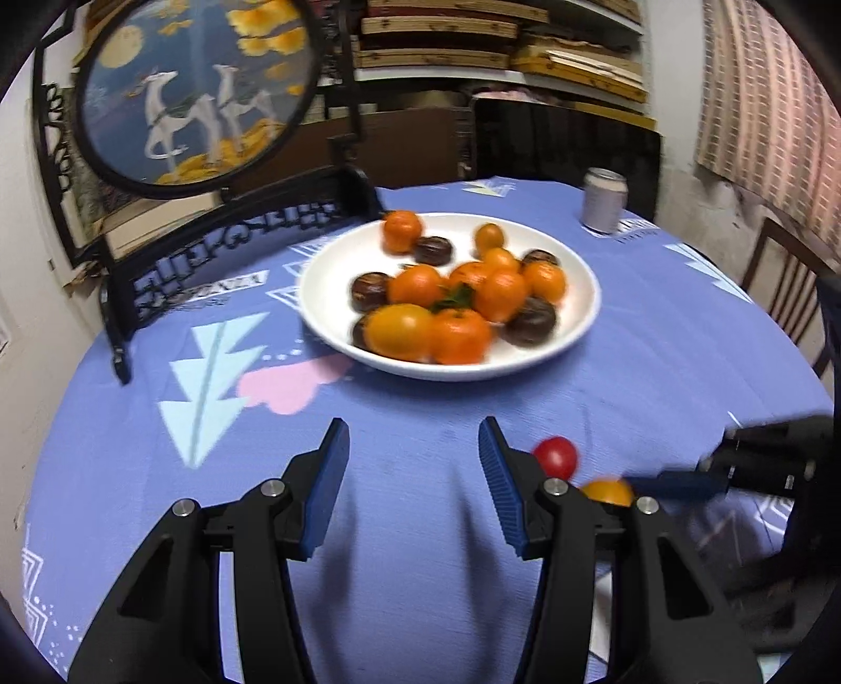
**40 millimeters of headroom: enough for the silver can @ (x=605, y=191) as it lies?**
no

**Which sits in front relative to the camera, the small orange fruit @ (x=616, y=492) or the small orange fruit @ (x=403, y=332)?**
small orange fruit @ (x=616, y=492)

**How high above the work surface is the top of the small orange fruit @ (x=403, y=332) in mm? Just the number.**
55

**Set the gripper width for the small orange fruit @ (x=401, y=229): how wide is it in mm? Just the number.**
41

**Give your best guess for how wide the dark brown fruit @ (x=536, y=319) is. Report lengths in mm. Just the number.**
28

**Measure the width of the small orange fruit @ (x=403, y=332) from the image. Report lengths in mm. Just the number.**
38

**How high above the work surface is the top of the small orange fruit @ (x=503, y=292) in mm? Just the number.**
58

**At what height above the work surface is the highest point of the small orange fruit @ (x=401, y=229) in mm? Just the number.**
48

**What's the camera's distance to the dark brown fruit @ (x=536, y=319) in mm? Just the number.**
214

